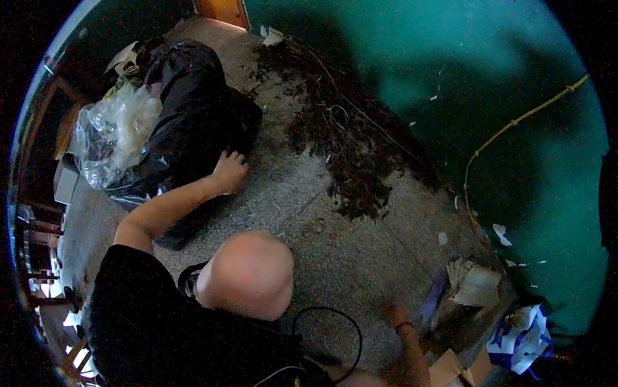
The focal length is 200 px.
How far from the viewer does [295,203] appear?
0.621m

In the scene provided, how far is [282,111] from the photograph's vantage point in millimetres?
680

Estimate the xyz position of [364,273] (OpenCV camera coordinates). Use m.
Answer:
(0.164, 0.228, 0.581)

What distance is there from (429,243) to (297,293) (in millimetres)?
474

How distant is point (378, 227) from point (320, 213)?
0.195 meters

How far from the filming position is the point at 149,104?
0.957 ft

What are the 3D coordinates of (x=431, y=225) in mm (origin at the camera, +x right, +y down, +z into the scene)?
(420, 86, 605)

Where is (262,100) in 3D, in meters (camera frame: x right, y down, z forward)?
(-0.198, -0.396, 0.693)

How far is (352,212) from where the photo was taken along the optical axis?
2.037 ft

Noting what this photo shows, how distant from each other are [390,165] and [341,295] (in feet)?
1.511

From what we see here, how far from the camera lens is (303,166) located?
2.118ft

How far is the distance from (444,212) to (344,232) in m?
0.388

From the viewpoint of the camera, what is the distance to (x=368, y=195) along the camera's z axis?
63.3 cm

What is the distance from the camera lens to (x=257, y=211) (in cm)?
61.4

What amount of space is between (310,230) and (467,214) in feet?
1.996

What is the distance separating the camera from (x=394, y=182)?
25.06 inches

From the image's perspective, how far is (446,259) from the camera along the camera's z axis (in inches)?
22.14
